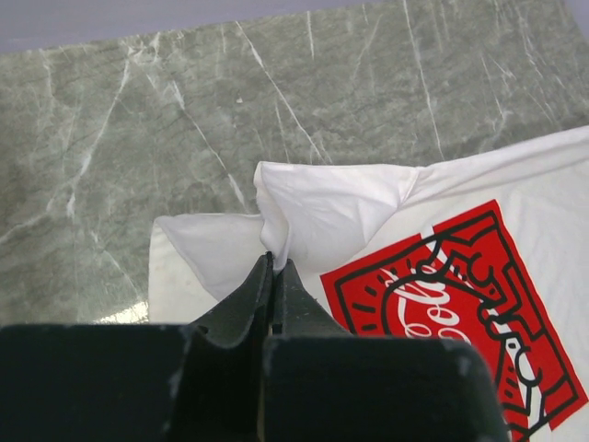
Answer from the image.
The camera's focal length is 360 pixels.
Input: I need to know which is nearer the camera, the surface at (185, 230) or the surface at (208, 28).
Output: the surface at (185, 230)
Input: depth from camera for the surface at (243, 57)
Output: 0.387m
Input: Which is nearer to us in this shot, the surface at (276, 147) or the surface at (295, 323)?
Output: the surface at (295, 323)
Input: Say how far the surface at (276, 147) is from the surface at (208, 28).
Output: 0.150m
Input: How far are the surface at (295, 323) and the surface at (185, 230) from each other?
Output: 0.264m
